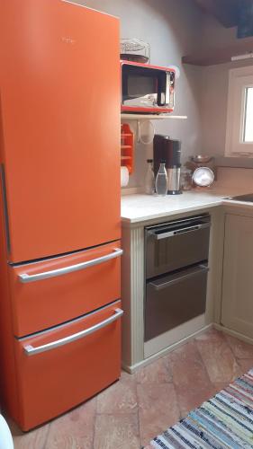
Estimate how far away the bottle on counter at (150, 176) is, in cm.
252.7
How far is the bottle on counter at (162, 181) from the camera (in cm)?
248.4
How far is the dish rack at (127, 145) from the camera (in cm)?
241.2
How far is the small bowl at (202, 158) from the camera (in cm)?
286.7
